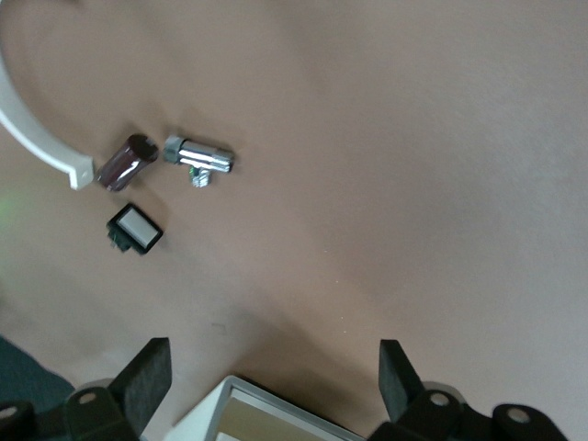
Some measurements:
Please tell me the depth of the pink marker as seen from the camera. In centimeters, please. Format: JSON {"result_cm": null}
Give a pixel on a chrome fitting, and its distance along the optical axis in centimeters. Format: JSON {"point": [197, 159], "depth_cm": 30.4}
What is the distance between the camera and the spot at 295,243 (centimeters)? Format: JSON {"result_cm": 36.2}
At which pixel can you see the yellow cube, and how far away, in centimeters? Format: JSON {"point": null, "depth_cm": null}
